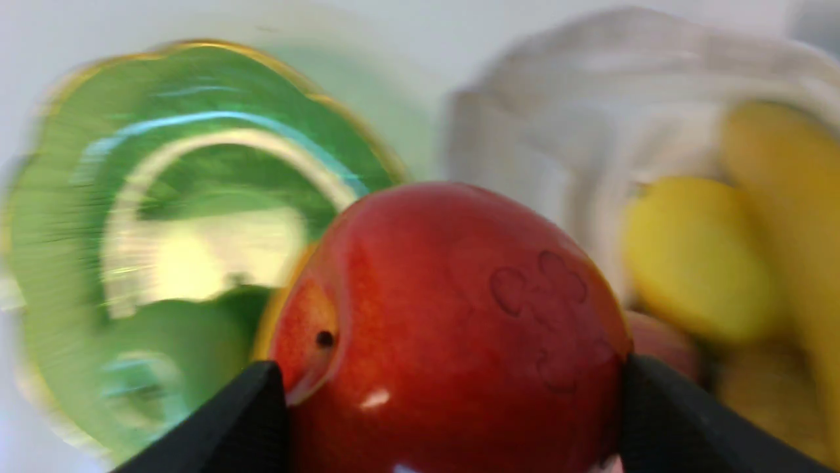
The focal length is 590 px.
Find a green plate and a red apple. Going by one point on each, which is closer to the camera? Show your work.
Green plate: at (199, 165), depth ≈ 31.6 cm
Red apple: at (450, 343), depth ≈ 10.0 cm
Depths: 10.0 < 31.6
Answer: red apple
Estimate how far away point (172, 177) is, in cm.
32.0
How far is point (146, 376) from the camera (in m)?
0.265
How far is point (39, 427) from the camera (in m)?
0.353
